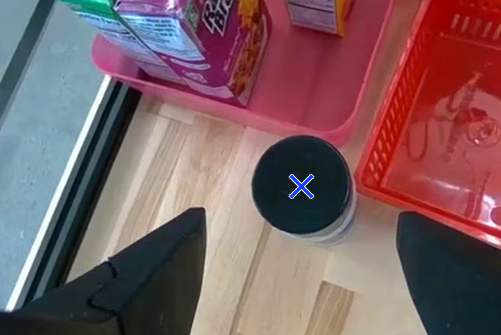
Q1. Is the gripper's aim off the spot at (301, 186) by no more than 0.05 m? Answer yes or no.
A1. Yes.

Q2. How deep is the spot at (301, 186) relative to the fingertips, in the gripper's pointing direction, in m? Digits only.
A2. 0.070

